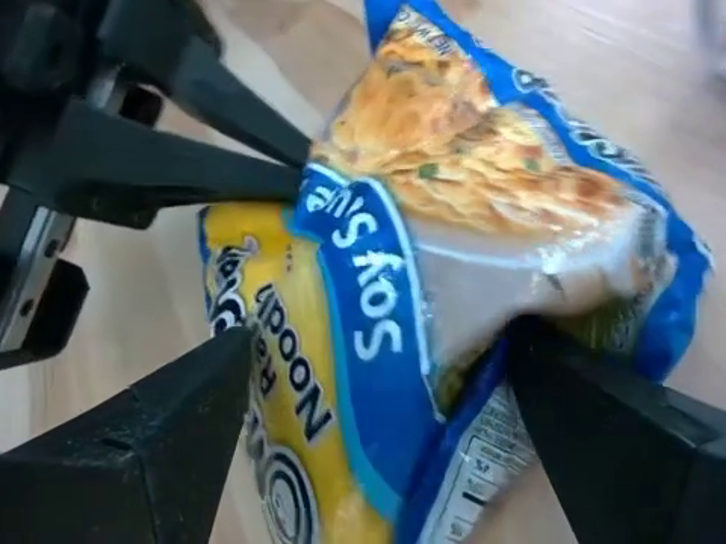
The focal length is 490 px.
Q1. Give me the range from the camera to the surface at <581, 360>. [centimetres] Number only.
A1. 9.1

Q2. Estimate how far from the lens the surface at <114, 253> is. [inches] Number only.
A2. 9.1

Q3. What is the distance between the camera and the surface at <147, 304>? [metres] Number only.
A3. 0.197

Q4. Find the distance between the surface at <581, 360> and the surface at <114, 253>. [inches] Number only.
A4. 8.3

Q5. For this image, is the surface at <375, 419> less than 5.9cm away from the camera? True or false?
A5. False.

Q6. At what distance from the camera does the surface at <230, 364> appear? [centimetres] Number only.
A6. 8.8

